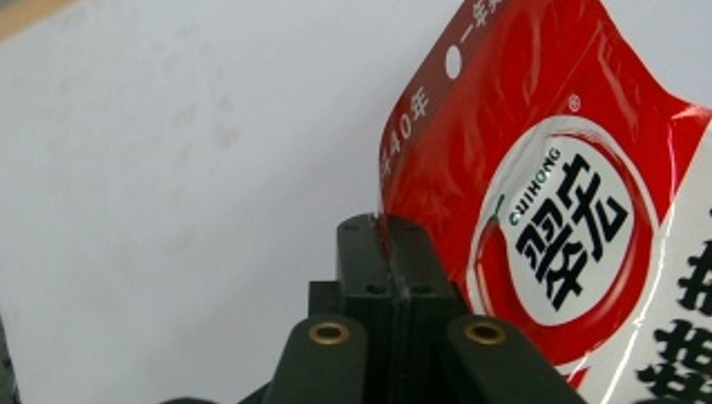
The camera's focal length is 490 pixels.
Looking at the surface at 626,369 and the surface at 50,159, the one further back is the surface at 50,159.
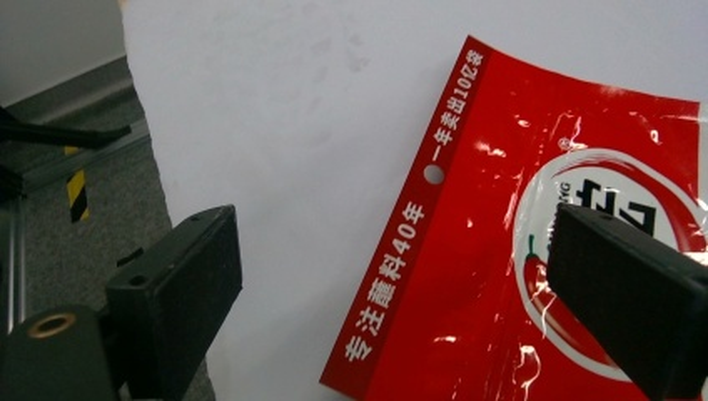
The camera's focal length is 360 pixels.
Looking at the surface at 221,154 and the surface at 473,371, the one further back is the surface at 221,154.
